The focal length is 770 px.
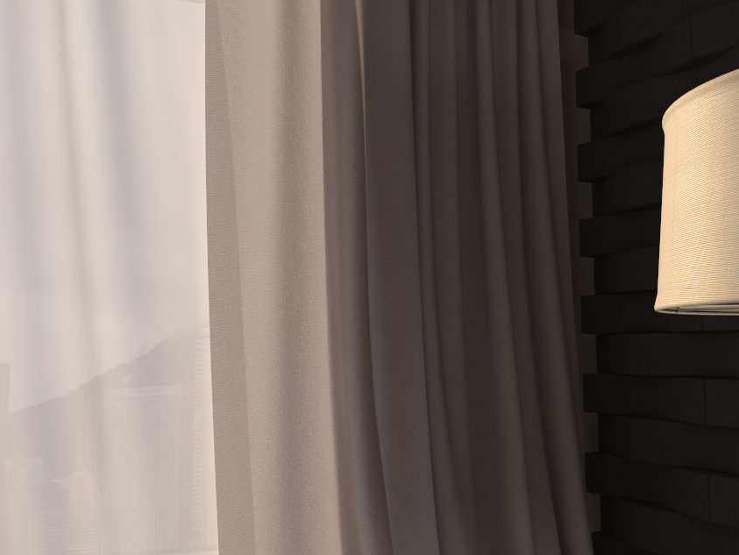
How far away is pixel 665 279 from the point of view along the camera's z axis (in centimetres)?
81

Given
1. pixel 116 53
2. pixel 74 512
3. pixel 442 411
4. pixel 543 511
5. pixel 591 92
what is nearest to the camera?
pixel 74 512

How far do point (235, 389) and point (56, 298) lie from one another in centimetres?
37

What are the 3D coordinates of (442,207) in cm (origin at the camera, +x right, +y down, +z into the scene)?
(18, -17, 185)

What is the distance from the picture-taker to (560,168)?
6.73ft

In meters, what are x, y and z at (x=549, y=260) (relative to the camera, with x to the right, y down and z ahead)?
(0.46, -0.04, 1.95)

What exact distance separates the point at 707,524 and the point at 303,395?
90cm

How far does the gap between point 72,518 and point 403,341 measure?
0.72 m

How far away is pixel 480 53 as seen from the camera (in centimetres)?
192

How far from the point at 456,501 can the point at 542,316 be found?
0.53 metres

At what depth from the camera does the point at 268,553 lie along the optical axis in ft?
5.15

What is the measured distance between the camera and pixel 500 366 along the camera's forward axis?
178cm

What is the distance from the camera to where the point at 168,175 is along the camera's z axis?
5.03ft

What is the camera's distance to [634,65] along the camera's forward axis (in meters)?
1.85

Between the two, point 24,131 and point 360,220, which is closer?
point 24,131

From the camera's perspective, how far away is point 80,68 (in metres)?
1.51

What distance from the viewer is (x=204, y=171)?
5.24 ft

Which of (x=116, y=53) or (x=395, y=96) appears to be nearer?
(x=116, y=53)

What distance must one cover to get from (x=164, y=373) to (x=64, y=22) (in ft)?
2.21

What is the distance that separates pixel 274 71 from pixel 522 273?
772 millimetres

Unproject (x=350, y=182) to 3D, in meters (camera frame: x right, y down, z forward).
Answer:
(-0.04, -0.20, 1.64)

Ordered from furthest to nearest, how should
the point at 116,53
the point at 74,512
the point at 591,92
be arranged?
the point at 591,92, the point at 116,53, the point at 74,512

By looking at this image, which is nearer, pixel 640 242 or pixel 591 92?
pixel 640 242
